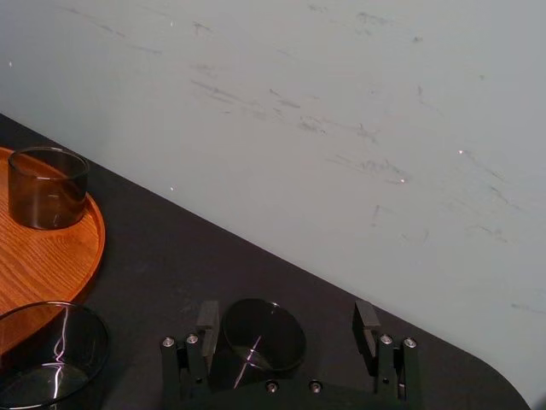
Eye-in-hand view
Q1. What depth would a depth sensor at the camera report for the surface at (37, 237) in mm? No need to be exact.
A1. 315 millimeters

Q2. How far does the camera sit from the surface at (341, 135) in mm? No need to be exact.
A2. 382 millimeters

Q3. Find the tray. Give the pixel, then the depth in mm.
A3. (81, 248), 322 millimeters

